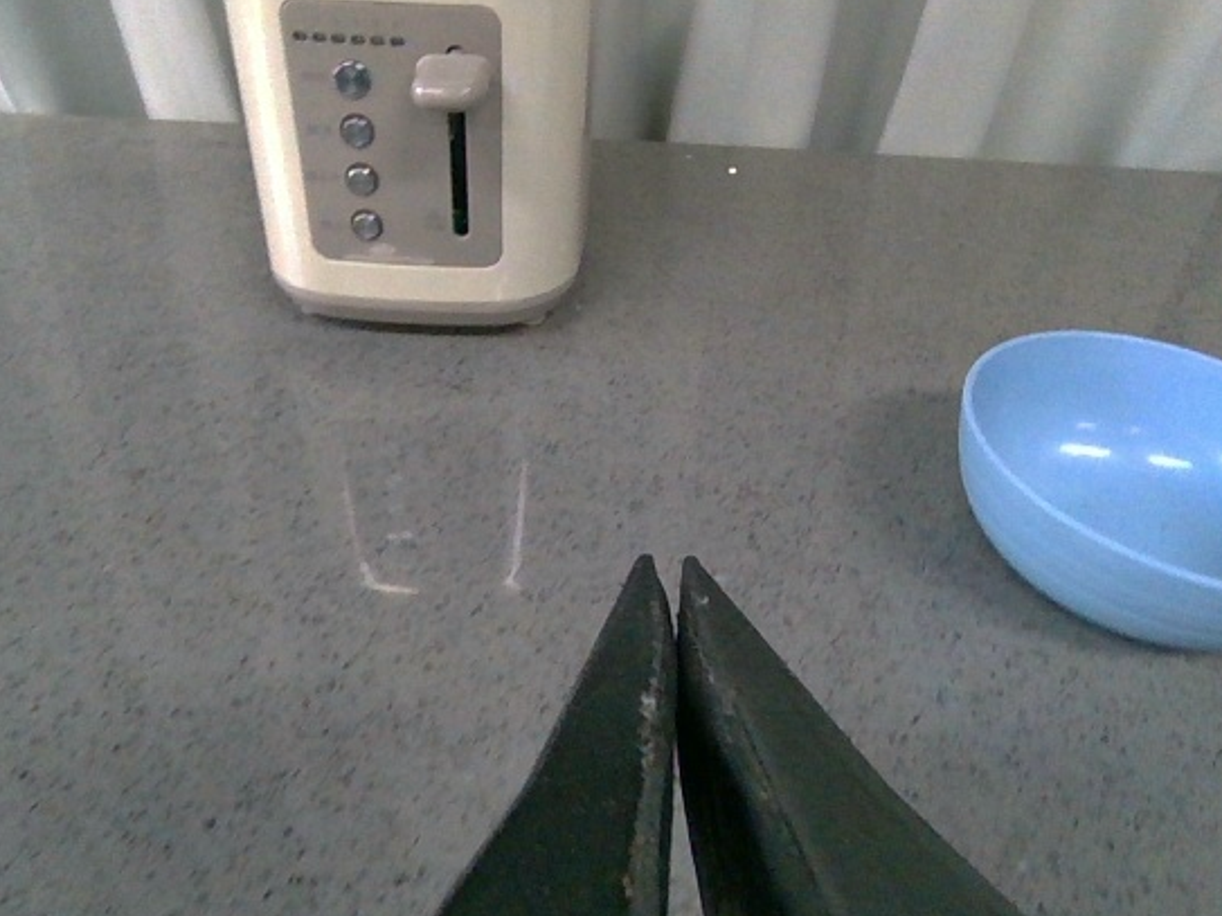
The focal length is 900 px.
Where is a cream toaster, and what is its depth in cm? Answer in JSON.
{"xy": [417, 97], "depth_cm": 32.5}
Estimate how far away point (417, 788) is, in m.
0.243
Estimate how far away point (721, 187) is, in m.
0.603
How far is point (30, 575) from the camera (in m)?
0.301
